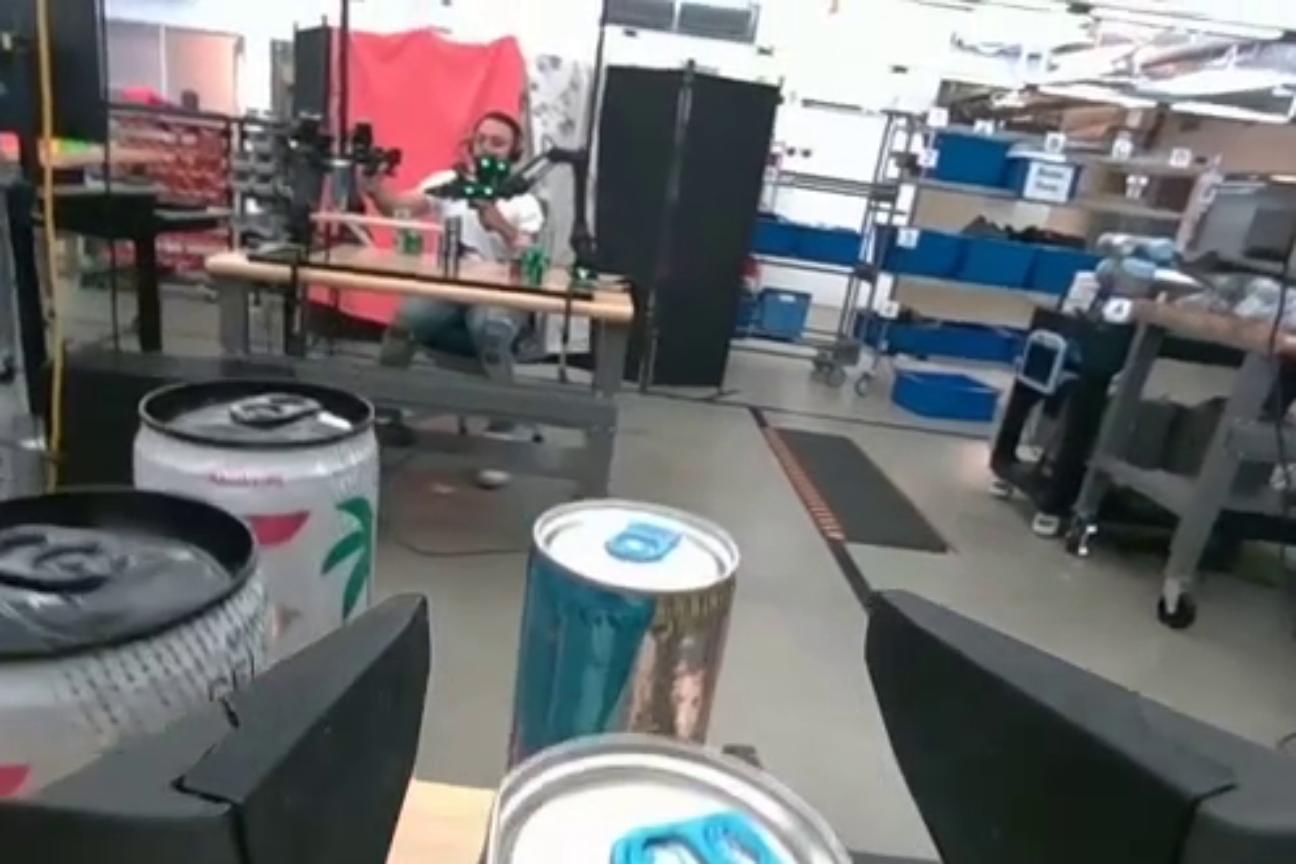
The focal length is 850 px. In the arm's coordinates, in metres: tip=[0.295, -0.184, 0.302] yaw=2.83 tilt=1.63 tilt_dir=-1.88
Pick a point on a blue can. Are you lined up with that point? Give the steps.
Blue can: at (666, 857)
Spot straight below the gripper: (633, 837)
Error right in the picture: about 0.005 m
Error up in the picture: about -0.002 m
Picture right, in the arm's axes = (cos(yaw), sin(yaw)) = (cos(2.83), sin(2.83)) = (-0.952, 0.307)
Picture up, in the arm's axes = (-sin(yaw), cos(yaw)) = (-0.307, -0.952)
Move = error right * picture right + error up * picture up = 0.005 * (-0.952, 0.307) + (-0.002) * (-0.307, -0.952) = (-0.004, 0.003) m
New position = tip + move = (0.295, -0.184) + (-0.004, 0.003) = (0.291, -0.181) m
Length of the move = sqrt((-0.004)^2 + 0.003^2) = 0.005 m
Lined up (within 0.02 m)? 0.005 < 0.02, so yes
